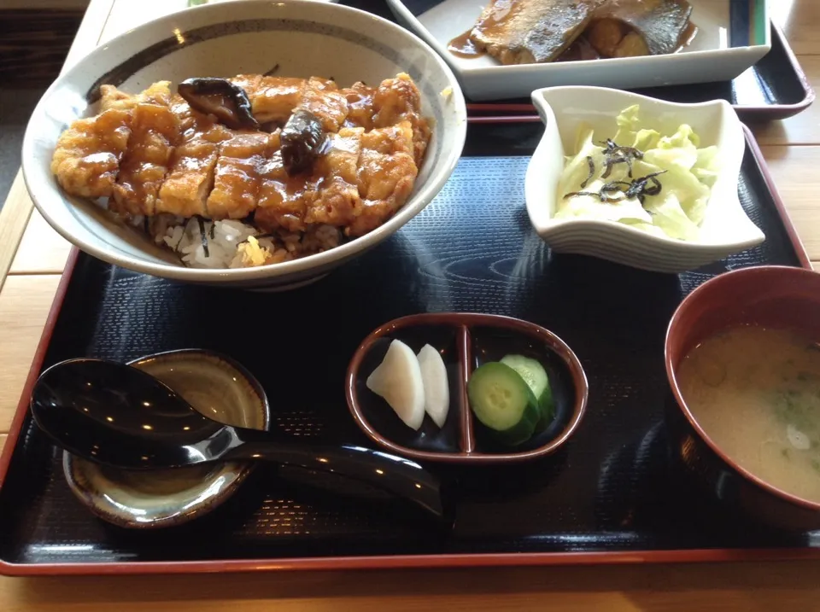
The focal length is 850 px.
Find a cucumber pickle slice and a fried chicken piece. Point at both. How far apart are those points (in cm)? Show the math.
Cucumber pickle slice: at (503, 402), depth: about 37.4 cm
Fried chicken piece: at (383, 176), depth: about 41.6 cm
Difference in the image plane: about 11.8 cm
Depth difference = 41.6 - 37.4 = 4.2 cm
Straight-line distance = sqrt(difference in the image plane^2 + depth difference^2) = sqrt(11.8^2 + 4.2^2) = 12.5 cm
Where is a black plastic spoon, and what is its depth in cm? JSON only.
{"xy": [192, 437], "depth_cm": 37.9}
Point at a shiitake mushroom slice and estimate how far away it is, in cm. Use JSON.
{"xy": [219, 101], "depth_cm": 44.0}
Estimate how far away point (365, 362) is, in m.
0.404
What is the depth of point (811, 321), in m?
0.385
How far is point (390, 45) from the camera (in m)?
0.475
